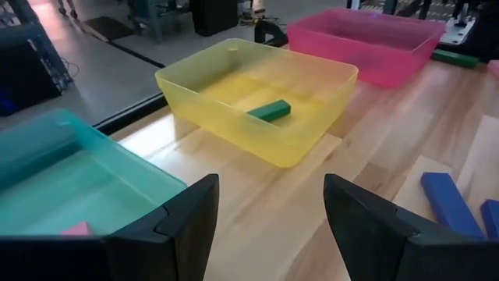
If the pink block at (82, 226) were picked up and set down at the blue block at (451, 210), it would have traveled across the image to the right.
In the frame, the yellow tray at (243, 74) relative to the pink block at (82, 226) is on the right.
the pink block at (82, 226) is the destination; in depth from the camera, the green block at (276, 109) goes closer
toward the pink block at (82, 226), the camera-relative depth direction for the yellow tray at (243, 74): closer
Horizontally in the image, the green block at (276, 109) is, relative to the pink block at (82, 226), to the right.
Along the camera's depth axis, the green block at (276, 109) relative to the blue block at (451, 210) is farther.
